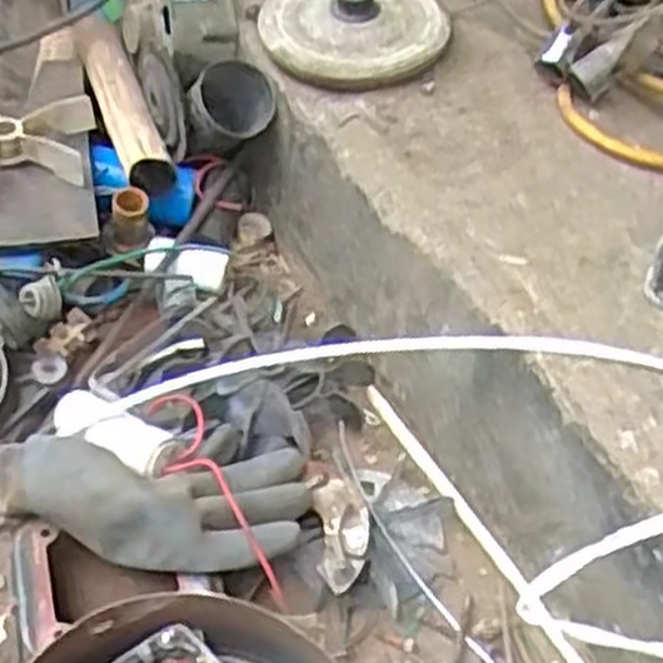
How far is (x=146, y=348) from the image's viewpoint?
2.372ft

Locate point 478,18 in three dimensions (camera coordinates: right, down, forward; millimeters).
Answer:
(117, -248, 795)

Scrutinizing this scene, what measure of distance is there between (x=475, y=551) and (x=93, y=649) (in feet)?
0.873

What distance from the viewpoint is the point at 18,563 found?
0.583 metres

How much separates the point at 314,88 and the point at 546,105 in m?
0.171

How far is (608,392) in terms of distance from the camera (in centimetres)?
52.7

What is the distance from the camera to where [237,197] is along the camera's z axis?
836 mm

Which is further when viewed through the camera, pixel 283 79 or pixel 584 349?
pixel 283 79

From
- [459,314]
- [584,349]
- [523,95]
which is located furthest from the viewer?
[523,95]

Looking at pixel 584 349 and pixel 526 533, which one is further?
pixel 526 533

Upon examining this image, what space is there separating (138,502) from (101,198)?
0.323 m

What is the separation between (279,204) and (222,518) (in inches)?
12.90

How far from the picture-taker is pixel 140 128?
2.640 ft

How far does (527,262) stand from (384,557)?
0.676 feet

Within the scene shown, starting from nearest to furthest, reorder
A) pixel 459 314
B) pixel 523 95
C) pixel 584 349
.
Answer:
pixel 584 349 < pixel 459 314 < pixel 523 95

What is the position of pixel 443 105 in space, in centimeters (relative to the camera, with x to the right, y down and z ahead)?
(8.1, -16.4, 72.8)

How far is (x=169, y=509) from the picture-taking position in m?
0.562

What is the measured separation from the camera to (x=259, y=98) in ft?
2.771

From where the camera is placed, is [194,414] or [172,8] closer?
[194,414]

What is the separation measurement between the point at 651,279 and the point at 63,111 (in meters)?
0.477

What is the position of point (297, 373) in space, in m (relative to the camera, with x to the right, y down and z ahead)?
(-0.025, 0.031, 0.722)

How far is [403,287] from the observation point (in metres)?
0.667

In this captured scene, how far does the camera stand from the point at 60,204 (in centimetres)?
74.6
